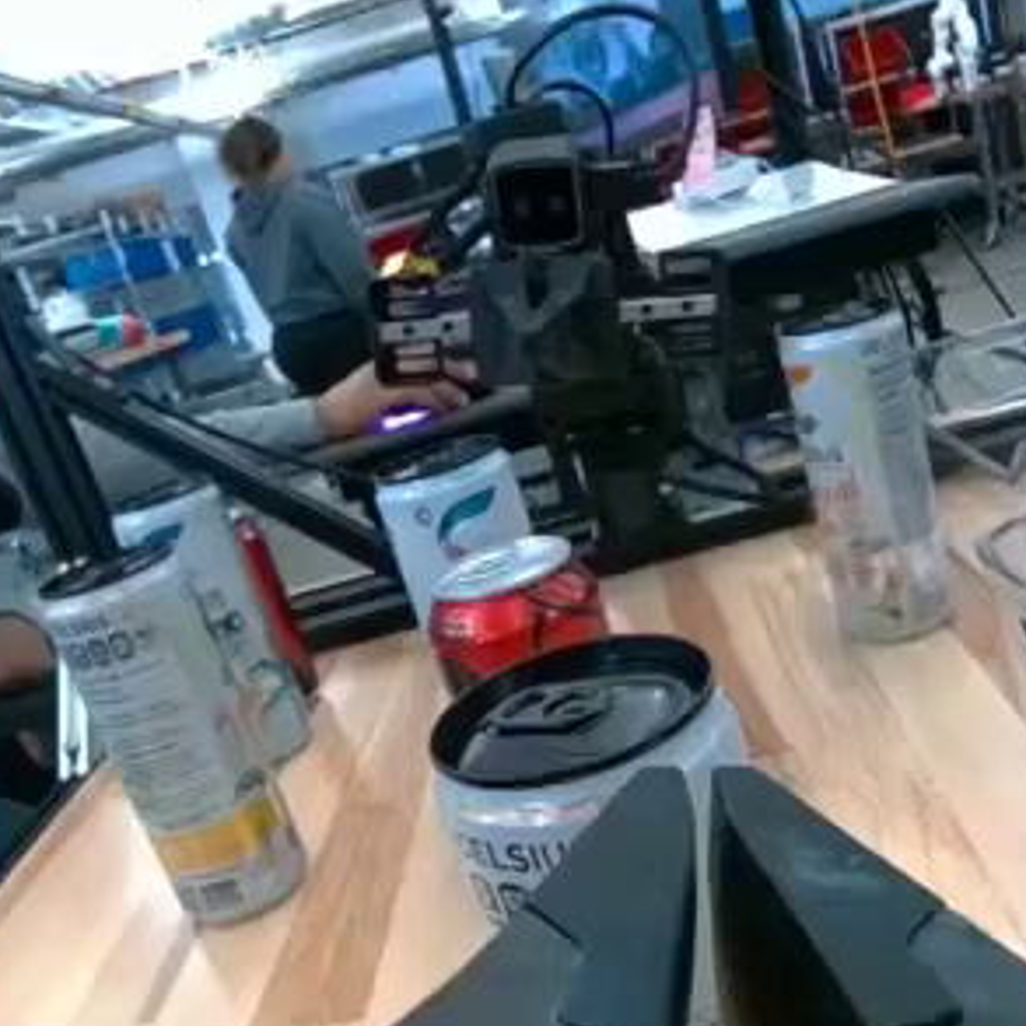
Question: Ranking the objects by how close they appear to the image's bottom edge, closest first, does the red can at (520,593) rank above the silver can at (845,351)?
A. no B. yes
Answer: B

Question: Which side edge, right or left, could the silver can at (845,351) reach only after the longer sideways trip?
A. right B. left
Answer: B

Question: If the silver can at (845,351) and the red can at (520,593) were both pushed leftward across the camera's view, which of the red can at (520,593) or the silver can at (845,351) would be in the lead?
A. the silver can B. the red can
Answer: B

